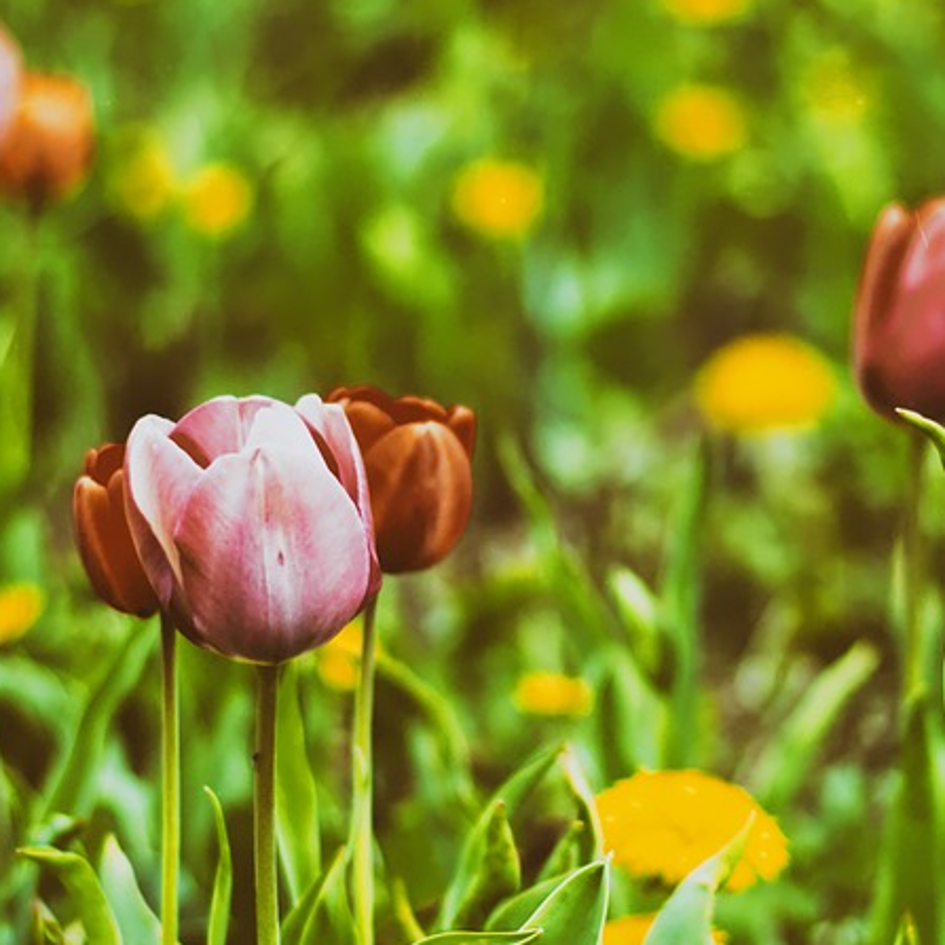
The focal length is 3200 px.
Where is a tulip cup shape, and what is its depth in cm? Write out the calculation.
Location: (254, 523)
Edge pixels: (199, 406), (311, 650)
Apparent size = sqrt((311 - 199)^2 + (650 - 406)^2) = 268 px
Physical size ≈ 5.4 cm
Distance = focal length * physical size / apparent size = 3200 * 5.4 / 268 = 64.5 cm
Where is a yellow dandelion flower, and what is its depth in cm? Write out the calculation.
Location: (690, 829)
Edge pixels: (599, 810), (789, 850)
Apparent size = sqrt((789 - 599)^2 + (850 - 810)^2) = 194 px
Physical size ≈ 4.9 cm
Distance = focal length * physical size / apparent size = 3200 * 4.9 / 194 = 80.8 cm
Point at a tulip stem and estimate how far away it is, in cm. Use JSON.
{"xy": [271, 918], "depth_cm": 66.8}
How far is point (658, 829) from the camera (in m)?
0.804
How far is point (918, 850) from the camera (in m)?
0.802
